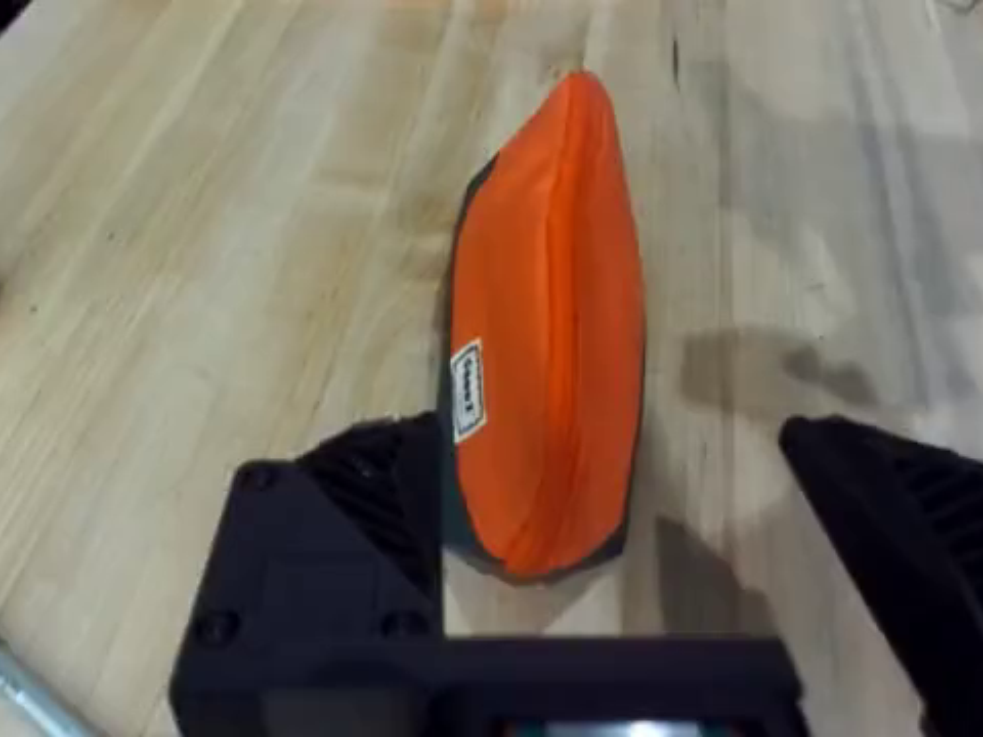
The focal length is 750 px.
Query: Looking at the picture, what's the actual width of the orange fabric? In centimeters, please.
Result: 7.5 cm
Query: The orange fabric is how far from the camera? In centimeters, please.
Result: 25.4 cm
